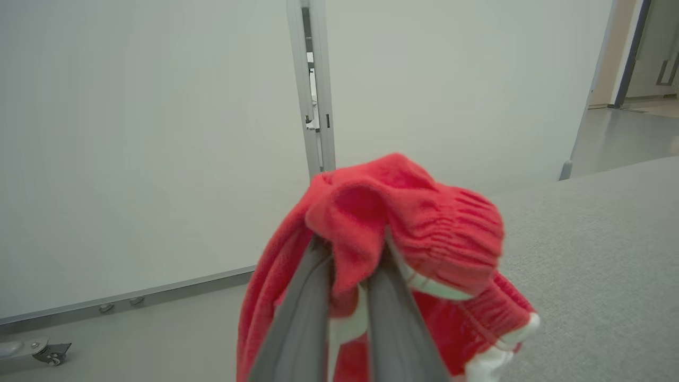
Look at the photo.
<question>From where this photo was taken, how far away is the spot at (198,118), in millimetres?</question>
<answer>about 600 millimetres</answer>
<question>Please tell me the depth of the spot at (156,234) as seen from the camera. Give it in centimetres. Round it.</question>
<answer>about 67 centimetres</answer>
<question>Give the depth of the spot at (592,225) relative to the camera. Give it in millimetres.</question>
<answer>about 371 millimetres</answer>
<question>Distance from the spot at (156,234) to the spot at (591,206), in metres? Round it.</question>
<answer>about 0.94 metres</answer>
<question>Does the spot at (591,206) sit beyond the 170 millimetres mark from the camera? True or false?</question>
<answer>true</answer>
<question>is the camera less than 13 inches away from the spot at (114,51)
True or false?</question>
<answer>false</answer>
